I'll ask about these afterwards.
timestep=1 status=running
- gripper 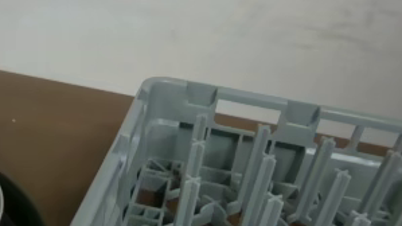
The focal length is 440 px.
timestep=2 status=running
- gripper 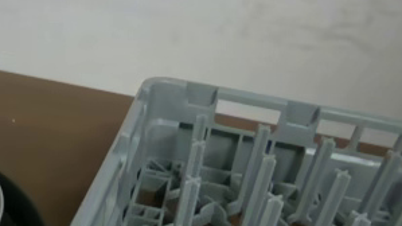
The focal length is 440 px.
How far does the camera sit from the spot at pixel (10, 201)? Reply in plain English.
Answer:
The distance between the lens and the spot at pixel (10, 201) is 34.5 cm.
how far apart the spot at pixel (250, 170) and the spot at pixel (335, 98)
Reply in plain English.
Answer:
The real-world distance between the spot at pixel (250, 170) and the spot at pixel (335, 98) is approximately 26.4 cm.
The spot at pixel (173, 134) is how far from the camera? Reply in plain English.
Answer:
The depth of the spot at pixel (173, 134) is 44.8 cm.
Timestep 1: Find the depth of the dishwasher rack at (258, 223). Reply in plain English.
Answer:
The camera depth at the dishwasher rack at (258, 223) is 29.8 cm.
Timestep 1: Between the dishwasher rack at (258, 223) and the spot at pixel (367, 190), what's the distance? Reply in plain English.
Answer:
The dishwasher rack at (258, 223) and the spot at pixel (367, 190) sit about 17.6 cm from each other.
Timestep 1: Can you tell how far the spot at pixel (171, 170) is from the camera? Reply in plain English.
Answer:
The spot at pixel (171, 170) lies at roughly 44.4 cm from the camera.
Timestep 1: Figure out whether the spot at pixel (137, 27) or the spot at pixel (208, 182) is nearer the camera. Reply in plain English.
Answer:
Checking the spot at pixel (208, 182) against the spot at pixel (137, 27), the one with less depth is the spot at pixel (208, 182).
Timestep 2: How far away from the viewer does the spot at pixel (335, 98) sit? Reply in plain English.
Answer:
The camera's distance to the spot at pixel (335, 98) comes out to 61.9 cm.
